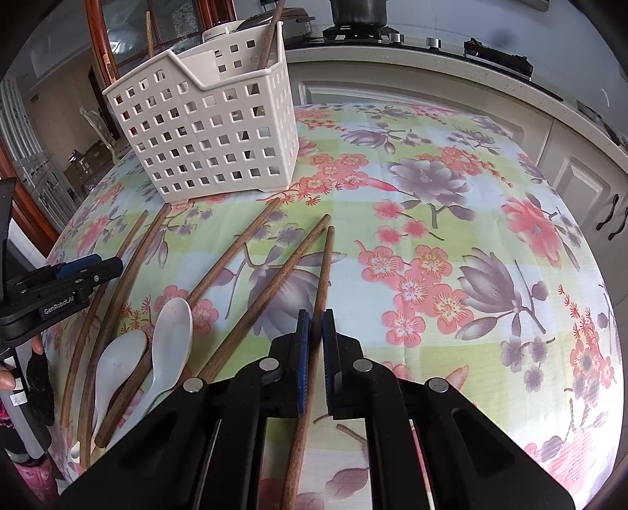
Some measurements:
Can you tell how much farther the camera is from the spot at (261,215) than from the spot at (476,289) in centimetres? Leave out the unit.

5.2

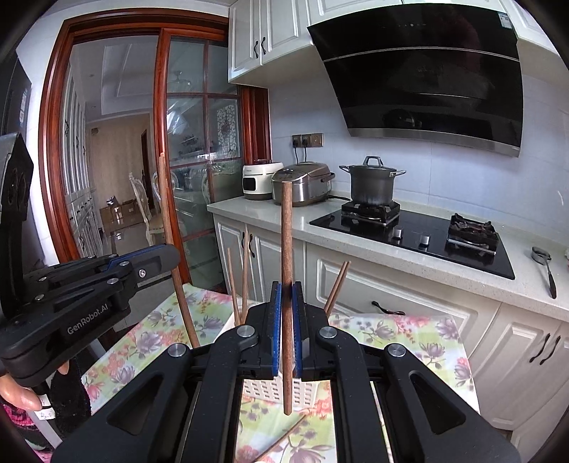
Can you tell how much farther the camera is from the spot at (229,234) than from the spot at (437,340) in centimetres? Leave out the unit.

90.6

